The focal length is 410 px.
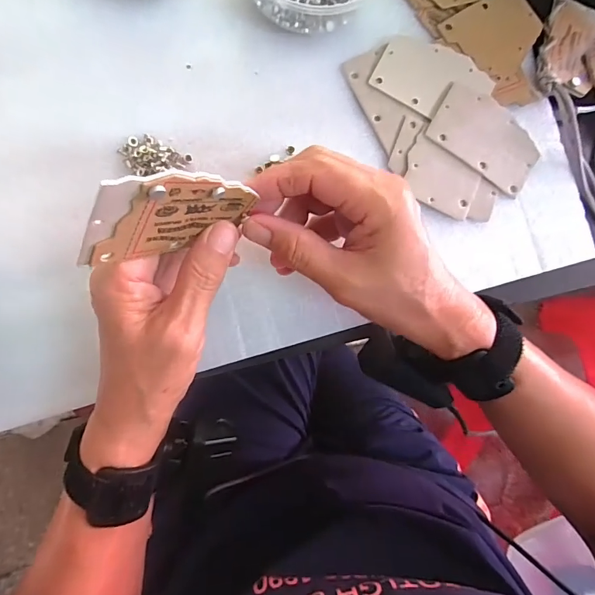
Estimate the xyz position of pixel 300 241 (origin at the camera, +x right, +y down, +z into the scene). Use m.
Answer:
(0.001, -0.029, 0.210)

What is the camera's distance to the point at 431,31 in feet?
1.001

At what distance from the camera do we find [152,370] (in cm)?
20.5

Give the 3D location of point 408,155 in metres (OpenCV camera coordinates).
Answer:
(0.080, -0.103, 0.293)

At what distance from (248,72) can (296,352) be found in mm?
277

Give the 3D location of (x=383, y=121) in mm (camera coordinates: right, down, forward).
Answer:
(63, -129, 296)

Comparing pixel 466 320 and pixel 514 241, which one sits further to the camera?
pixel 514 241

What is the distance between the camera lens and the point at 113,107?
0.921 feet

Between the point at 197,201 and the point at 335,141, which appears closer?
the point at 197,201

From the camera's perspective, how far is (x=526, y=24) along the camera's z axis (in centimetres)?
31.6

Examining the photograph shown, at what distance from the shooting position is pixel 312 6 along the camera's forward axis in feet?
0.903

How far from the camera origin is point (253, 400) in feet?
1.417

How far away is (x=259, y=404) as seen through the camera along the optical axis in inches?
17.09

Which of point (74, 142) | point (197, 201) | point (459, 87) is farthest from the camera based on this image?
point (459, 87)

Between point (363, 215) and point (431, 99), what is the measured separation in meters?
0.157

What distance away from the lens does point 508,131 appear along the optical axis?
30.2 cm

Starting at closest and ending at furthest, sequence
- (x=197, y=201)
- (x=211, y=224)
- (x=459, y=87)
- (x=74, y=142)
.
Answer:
(x=197, y=201)
(x=211, y=224)
(x=74, y=142)
(x=459, y=87)

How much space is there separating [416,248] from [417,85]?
0.162 meters

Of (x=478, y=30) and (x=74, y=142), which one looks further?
(x=478, y=30)

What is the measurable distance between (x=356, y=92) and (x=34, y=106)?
0.732 ft

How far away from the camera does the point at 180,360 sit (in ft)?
0.676

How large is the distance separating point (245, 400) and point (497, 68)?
36.9 cm

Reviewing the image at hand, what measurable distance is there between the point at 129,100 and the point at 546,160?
0.312 meters
